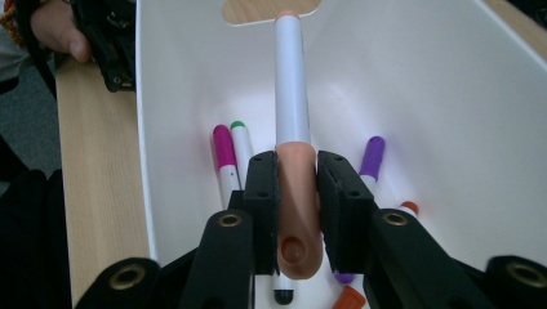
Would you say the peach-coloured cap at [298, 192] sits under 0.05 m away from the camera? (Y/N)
N
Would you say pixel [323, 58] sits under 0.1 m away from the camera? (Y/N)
N
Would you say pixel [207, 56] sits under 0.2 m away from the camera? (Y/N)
N
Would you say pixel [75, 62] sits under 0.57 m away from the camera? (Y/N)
Y
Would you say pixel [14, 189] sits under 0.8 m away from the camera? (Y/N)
Y
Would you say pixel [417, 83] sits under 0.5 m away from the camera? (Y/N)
Y
